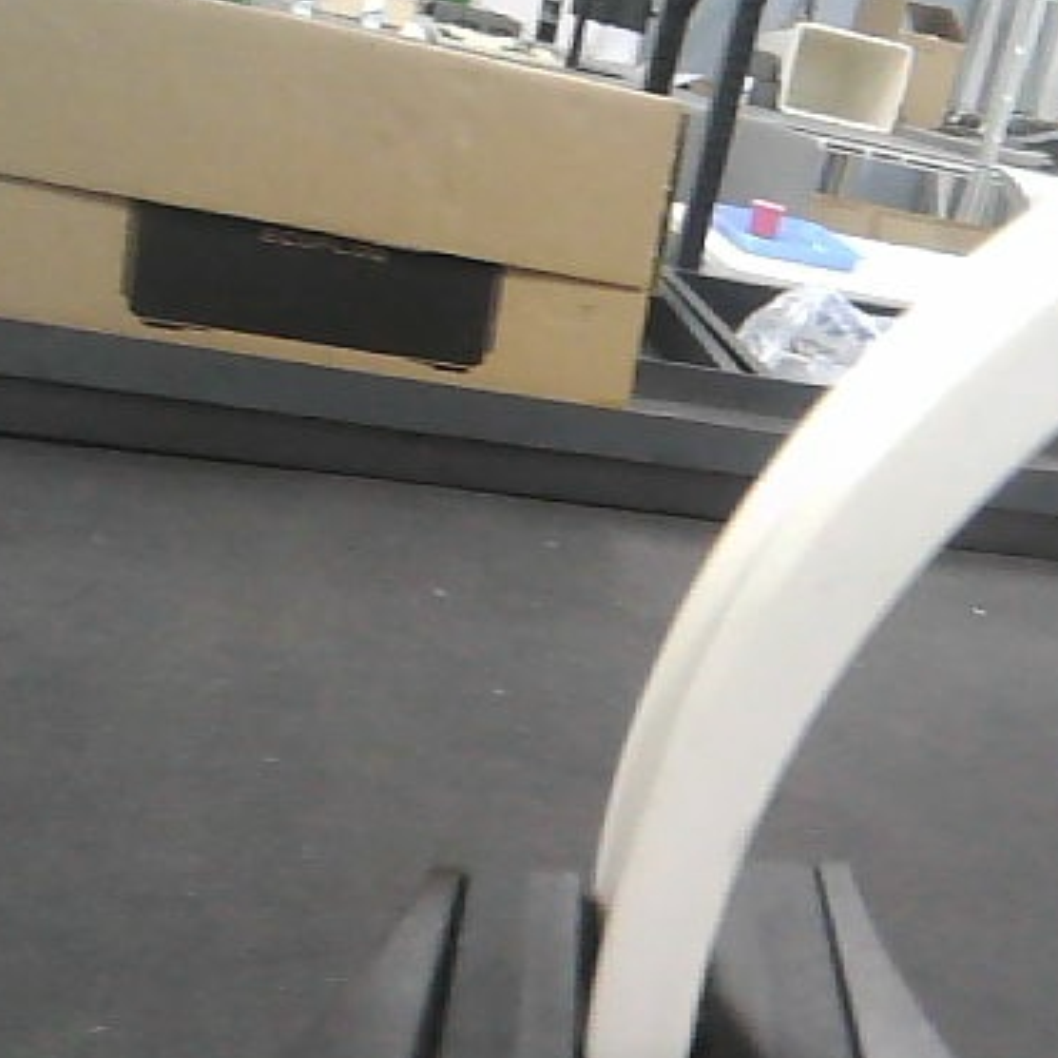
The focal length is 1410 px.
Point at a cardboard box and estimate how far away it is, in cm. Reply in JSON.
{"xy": [323, 149], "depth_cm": 90.2}
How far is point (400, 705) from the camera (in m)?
0.724
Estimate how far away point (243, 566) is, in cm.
82.5
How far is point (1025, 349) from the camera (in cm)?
8.8
